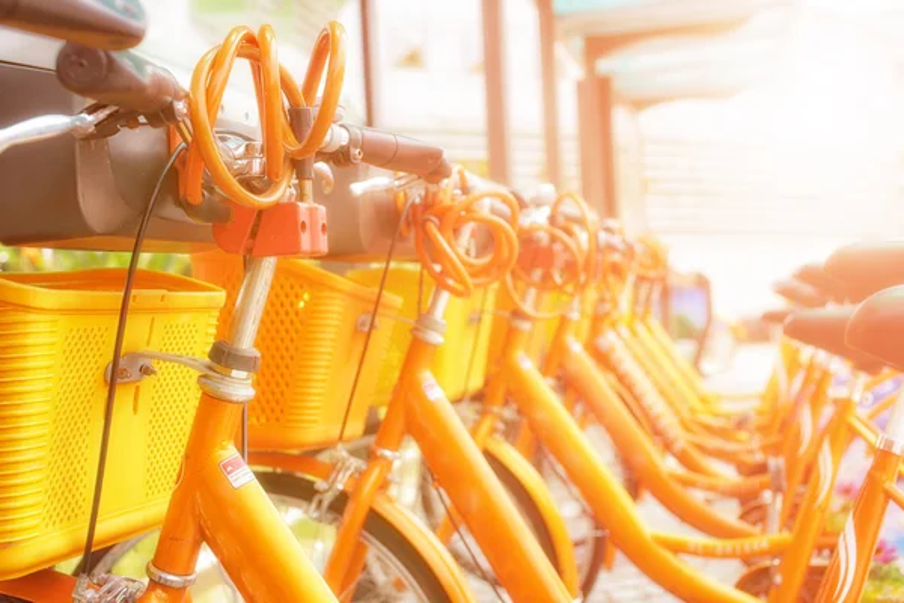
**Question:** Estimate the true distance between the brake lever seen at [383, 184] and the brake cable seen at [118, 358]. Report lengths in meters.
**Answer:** 0.39 meters.

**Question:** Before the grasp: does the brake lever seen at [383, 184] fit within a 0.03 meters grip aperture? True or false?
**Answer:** True.

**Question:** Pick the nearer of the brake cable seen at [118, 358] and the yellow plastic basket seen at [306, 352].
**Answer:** The brake cable.

